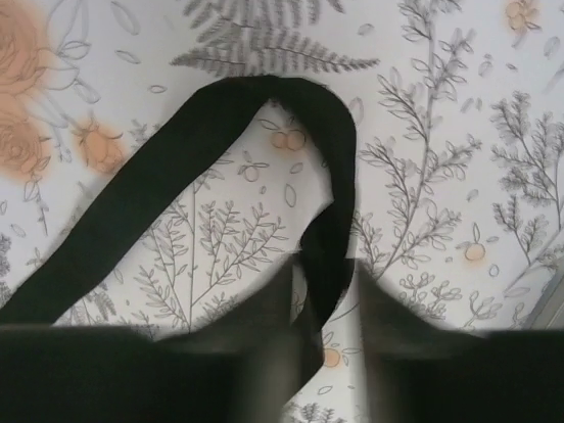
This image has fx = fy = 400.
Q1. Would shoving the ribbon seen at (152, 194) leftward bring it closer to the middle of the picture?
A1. no

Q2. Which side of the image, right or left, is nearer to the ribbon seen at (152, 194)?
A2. left

